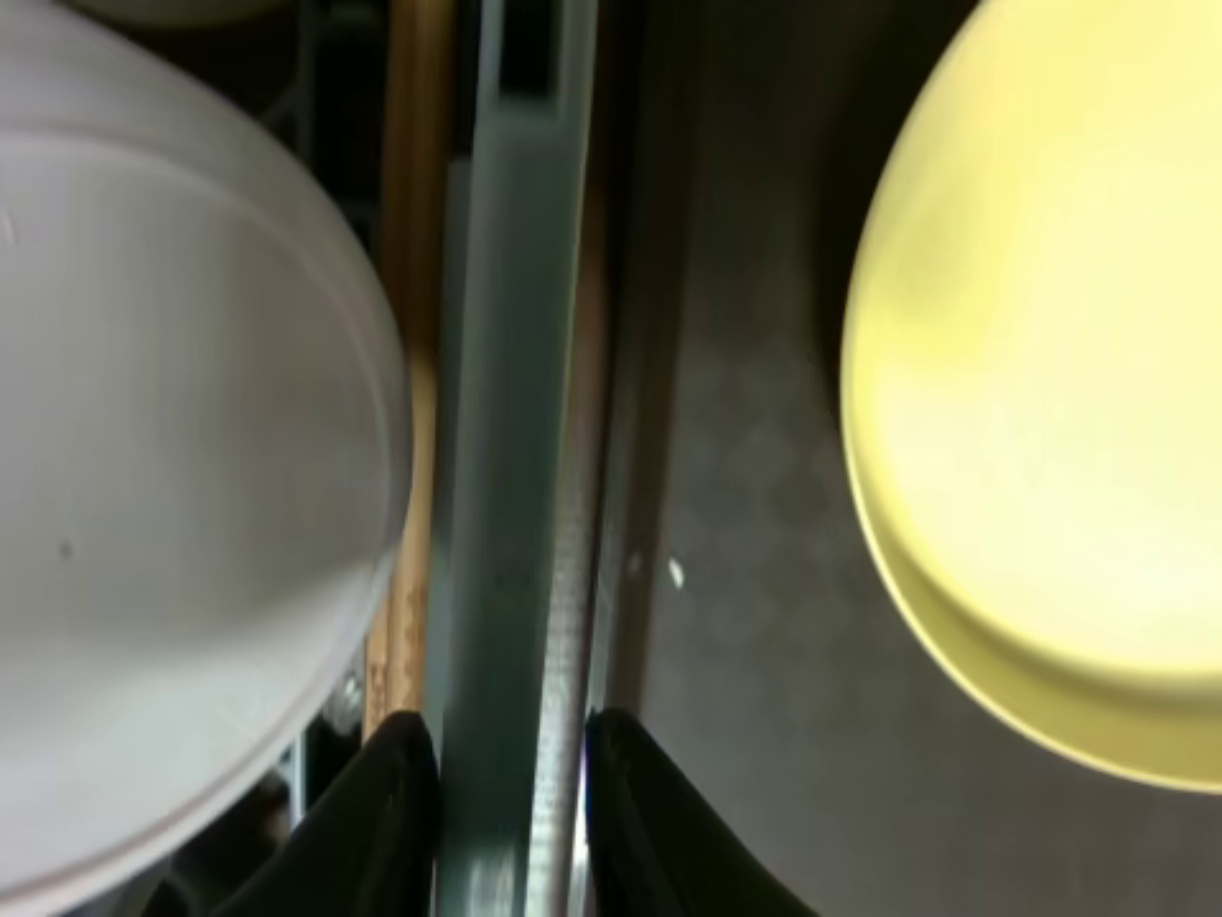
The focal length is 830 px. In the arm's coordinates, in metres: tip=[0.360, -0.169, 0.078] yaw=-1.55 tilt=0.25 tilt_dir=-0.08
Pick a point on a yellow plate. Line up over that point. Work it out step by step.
Yellow plate: pixel (1080, 319)
Where the gripper would land: (491, 752)
Error right in the image ≈ 0.119 m
Error up in the image ≈ 0.048 m
Image right, in the arm's axes = (cos(yaw), sin(yaw)) = (cos(-1.55), sin(-1.55)) = (0.021, -1.000)
Image up, in the arm's axes = (-sin(yaw), cos(yaw)) = (1.000, 0.021)
Move = error right × image right + error up × image up = 0.119 × (0.021, -1.000) + 0.048 × (1.000, 0.021) = (0.050, -0.118) m
Target = tip + move = (0.360, -0.169) + (0.050, -0.118) = (0.410, -0.287) m
Distance to move = √(0.050² + (-0.118)²) = 0.128 m
Lined up before moving (within 0.02 m)? 0.128 ≥ 0.02, so no
